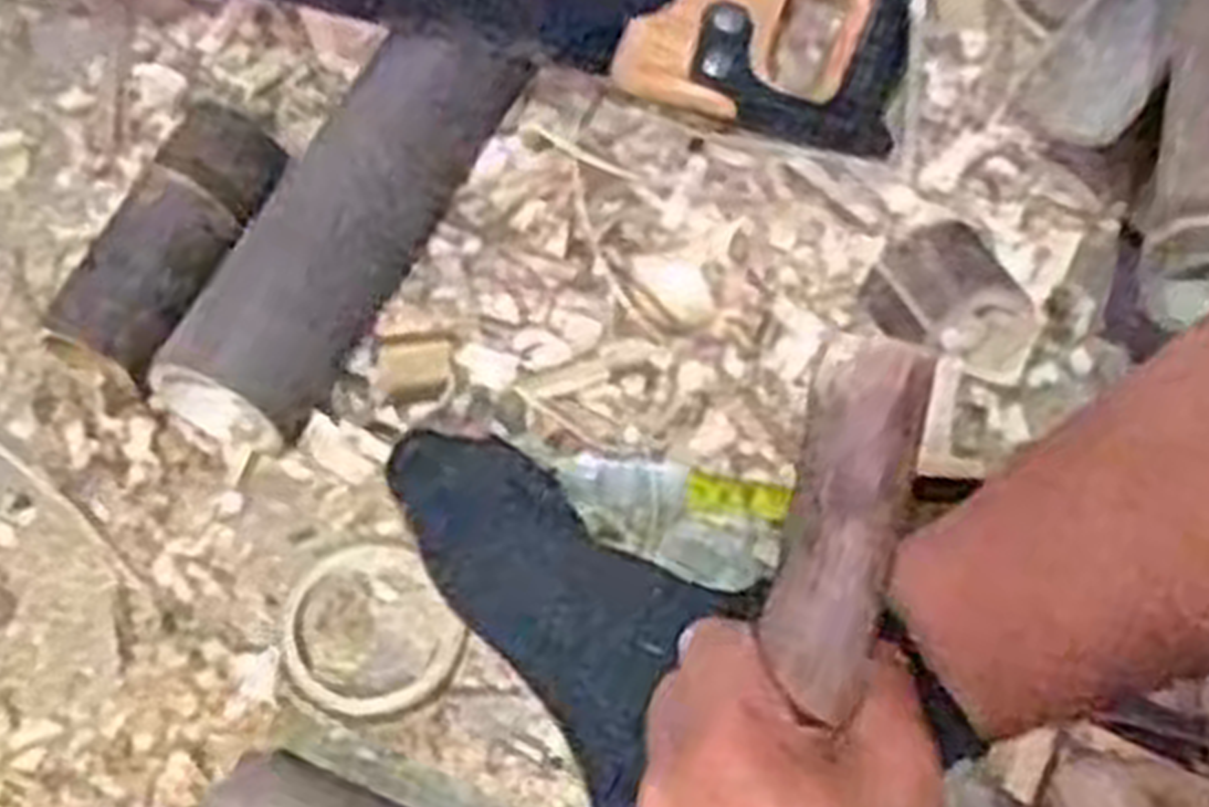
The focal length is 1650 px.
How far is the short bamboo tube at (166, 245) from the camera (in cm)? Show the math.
Edges: (248, 116), (84, 363)
Actual size ≈ 13.3 cm
Apparent size = √((248 - 84)² + (363 - 116)²) = 296 px
Distance from the camera = focal length × actual size / apparent size = 1650 × 13.3 / 296 = 74.1 cm
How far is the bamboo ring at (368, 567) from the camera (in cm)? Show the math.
Edges: (279, 633), (468, 633)
Actual size ≈ 7.9 cm
Apparent size = 468 - 279 = 189 px
Distance from the camera = focal length × actual size / apparent size = 1650 × 7.9 / 189 = 69.0 cm
